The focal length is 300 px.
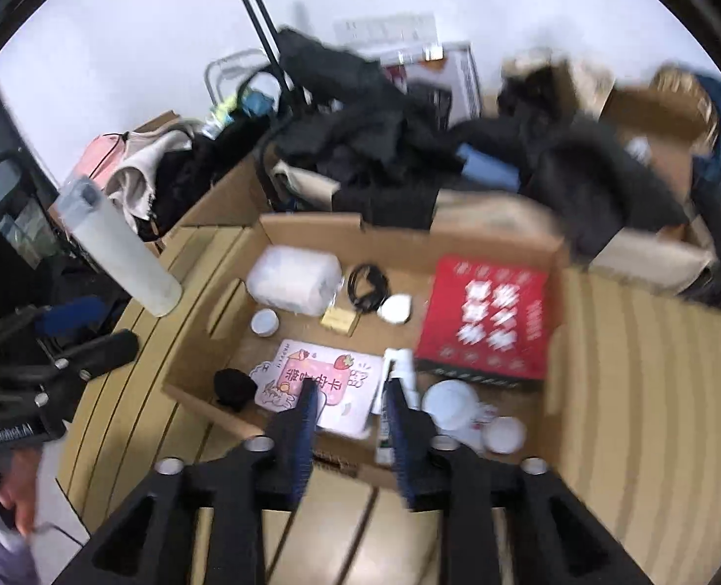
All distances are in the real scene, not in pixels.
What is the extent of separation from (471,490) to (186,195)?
62.9 centimetres

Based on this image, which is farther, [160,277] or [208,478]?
[160,277]

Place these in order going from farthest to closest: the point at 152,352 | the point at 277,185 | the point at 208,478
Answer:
the point at 277,185 → the point at 152,352 → the point at 208,478

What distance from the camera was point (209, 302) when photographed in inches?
10.58

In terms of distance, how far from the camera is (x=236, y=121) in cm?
52.6

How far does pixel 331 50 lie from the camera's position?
1.507 feet

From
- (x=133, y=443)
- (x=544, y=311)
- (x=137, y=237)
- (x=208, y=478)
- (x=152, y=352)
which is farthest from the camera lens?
(x=152, y=352)

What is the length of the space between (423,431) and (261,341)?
250mm

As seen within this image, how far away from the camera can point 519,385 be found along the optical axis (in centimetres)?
20.6

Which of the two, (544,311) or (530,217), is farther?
(530,217)

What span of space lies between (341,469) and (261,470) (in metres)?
0.117

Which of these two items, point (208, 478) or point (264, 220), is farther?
point (264, 220)

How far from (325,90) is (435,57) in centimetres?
25.8

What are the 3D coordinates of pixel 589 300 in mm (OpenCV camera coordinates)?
(246, 5, 257)

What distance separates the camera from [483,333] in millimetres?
225

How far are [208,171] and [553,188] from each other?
1.942ft

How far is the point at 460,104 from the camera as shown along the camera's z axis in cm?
56.9

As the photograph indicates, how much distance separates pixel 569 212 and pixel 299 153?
15.70 inches

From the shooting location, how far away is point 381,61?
1.754 feet

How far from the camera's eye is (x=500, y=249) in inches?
9.71

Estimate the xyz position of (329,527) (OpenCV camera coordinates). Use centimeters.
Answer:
(-2.3, 18.5, 18.6)

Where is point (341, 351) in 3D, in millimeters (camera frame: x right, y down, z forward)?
(-17, 52, 263)

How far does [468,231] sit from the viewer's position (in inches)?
9.89
